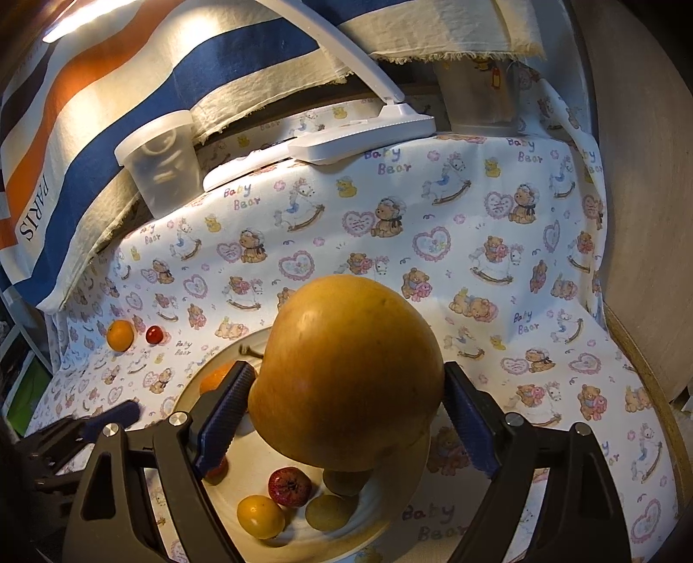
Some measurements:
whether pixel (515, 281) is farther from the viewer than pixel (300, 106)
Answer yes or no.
no

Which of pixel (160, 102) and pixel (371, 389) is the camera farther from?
pixel (160, 102)

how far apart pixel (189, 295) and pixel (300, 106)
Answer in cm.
roughly 27.1 centimeters

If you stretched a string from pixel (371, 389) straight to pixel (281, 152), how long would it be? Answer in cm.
roughly 25.9 centimeters

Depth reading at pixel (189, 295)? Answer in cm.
roughly 28.8 centimeters

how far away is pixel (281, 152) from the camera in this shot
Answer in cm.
roughly 24.7 centimeters

